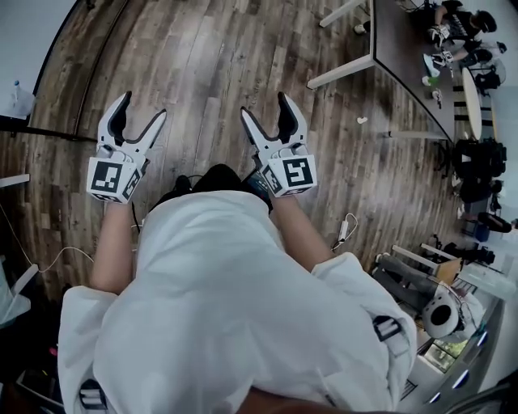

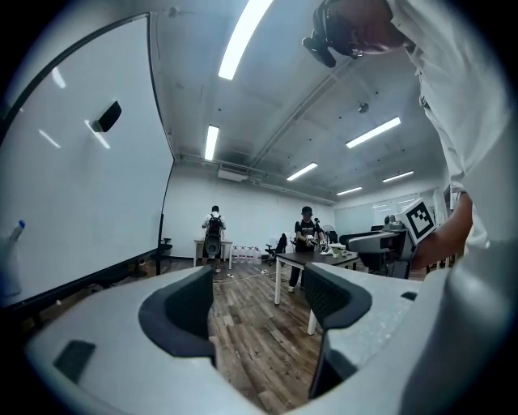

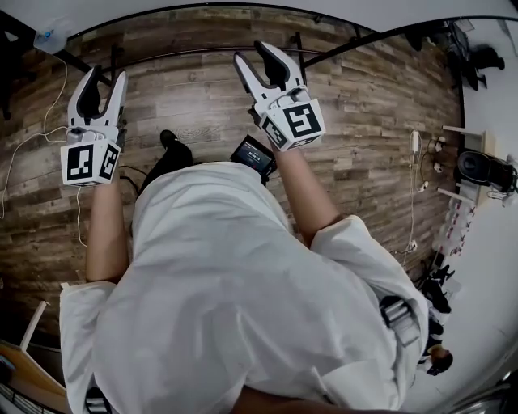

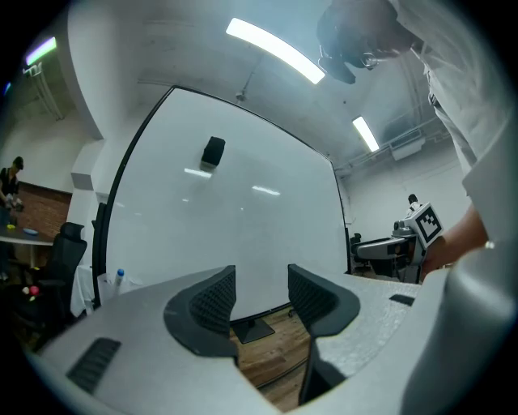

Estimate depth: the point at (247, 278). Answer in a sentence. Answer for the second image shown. I'd estimate 2.66 m.
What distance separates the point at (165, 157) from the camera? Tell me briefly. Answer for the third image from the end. 0.89 m, roughly.
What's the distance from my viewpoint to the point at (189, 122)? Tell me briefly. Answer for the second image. Looks like 2.41 m.
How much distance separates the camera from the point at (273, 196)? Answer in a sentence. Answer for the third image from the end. It's about 5.51 m away.
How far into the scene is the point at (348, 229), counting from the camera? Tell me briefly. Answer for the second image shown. 5.98 m, roughly.
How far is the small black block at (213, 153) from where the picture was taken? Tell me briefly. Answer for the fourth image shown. Approximately 0.36 m.
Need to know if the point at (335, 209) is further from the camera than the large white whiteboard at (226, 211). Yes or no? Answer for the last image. yes
